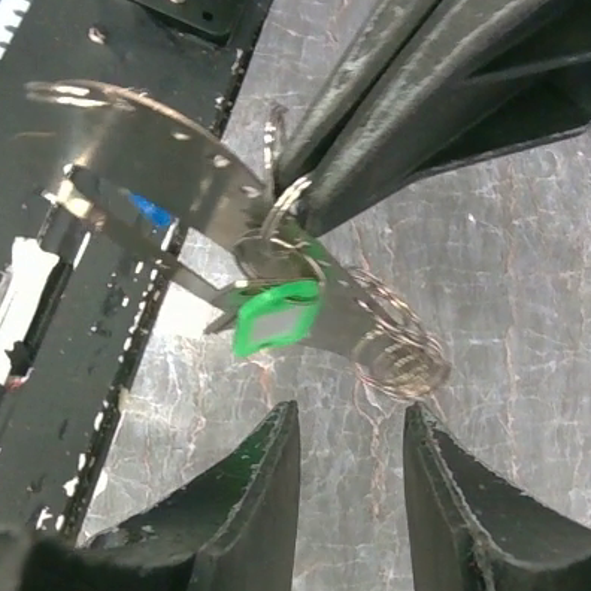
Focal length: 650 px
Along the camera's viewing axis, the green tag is 13.7 centimetres out.
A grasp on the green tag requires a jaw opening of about 1.9 centimetres.
